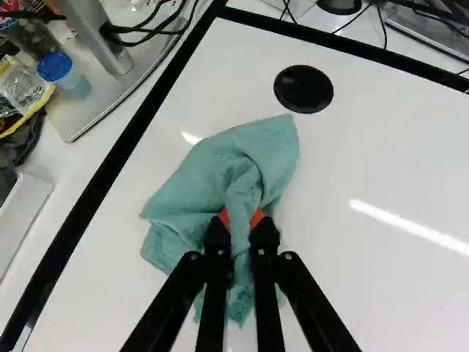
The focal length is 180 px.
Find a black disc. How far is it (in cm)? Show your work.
Location: (303, 88)
Edge pixels: (273, 89), (333, 89)
Size in pixels = 333 - 273 = 60 px
Actual size ≈ 8.9 cm
Depth = focal length · actual size / size in pixels = 180 · 8.9 / 60 = 26.7 cm
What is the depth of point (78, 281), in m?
0.191
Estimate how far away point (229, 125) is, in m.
0.246
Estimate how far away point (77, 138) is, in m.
0.300
